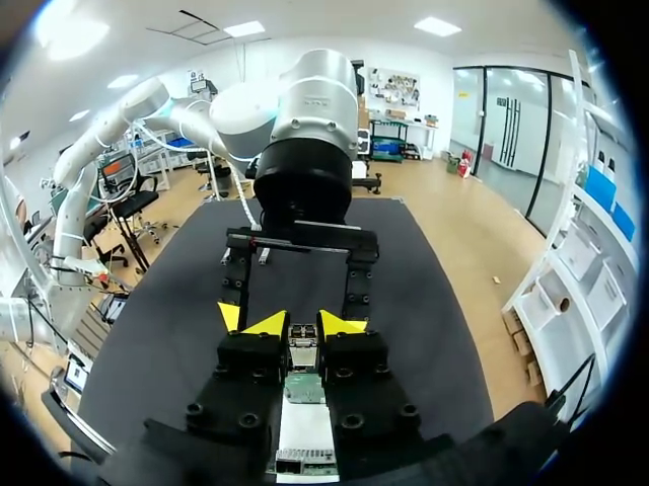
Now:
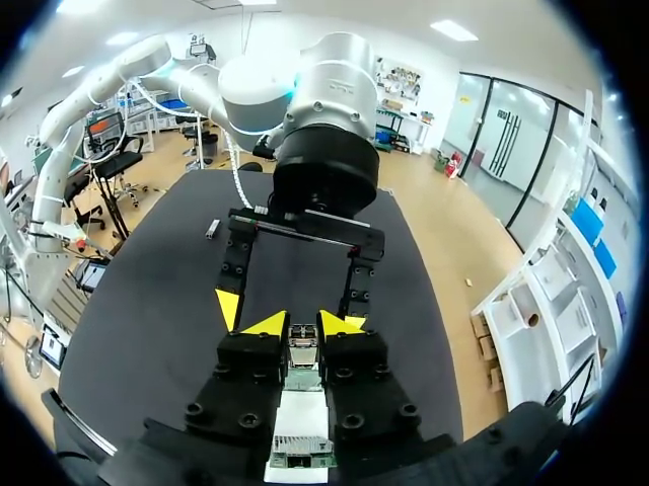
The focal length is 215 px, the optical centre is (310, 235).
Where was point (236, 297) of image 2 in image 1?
[237, 308]
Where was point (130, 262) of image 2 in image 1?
[148, 292]
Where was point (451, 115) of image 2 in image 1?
[454, 114]
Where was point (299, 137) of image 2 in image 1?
[266, 151]
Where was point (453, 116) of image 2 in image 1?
[456, 115]
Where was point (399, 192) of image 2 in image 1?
[411, 200]
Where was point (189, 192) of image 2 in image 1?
[203, 223]
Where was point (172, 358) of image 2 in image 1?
[190, 376]
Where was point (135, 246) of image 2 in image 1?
[153, 277]
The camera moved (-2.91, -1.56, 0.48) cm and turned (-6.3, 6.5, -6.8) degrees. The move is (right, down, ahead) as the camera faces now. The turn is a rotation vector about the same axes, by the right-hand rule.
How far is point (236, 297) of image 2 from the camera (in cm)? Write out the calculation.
Match in image 1: (237, 308)
Lens distortion: too large to triangulate
Depth by eye ≈ 15.5 cm
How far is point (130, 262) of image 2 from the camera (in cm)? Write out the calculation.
Match in image 1: (148, 292)
Lens distortion: too large to triangulate
Depth by eye ≈ 31.7 cm
